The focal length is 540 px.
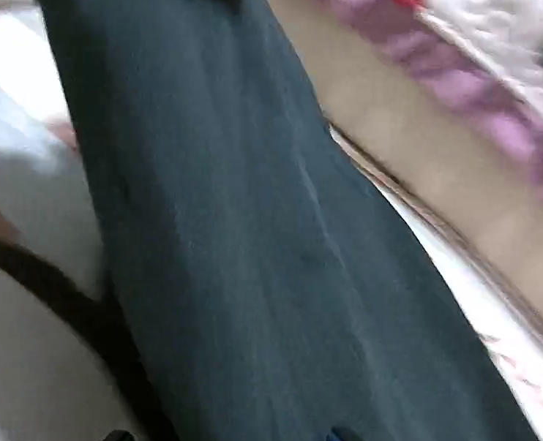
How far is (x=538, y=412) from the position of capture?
33.5 cm

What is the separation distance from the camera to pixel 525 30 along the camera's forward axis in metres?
0.400

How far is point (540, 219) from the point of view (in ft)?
1.440

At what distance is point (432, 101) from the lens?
18.14 inches

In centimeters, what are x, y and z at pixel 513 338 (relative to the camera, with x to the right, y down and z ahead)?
(18.9, 8.4, 39.1)

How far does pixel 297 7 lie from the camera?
0.478 m

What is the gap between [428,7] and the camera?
0.432 meters

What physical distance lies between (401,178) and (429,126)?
0.056 meters

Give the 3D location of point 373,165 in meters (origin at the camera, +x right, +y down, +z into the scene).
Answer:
(0.095, -0.053, 0.507)

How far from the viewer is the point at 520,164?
43.5 centimetres

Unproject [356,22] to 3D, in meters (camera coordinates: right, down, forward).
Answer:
(0.077, -0.178, 0.466)

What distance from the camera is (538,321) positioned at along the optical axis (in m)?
0.443

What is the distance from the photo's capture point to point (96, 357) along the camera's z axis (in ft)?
0.675

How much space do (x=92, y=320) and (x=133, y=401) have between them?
0.040m
